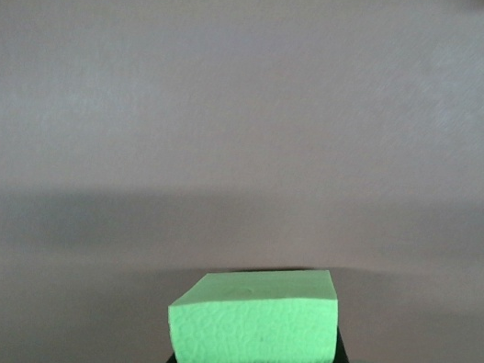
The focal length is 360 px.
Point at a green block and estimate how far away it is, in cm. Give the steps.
Pixel: (253, 334)
Opposite edges: (174, 349), (334, 349)
Size in pixels = 334 - 174 = 160 px
True size: about 5.4 cm
Distance = focal length * true size / size in pixels = 360 * 5.4 / 160 = 12.2 cm
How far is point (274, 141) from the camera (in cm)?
18.3
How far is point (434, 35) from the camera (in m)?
0.173
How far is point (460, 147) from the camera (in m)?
0.183
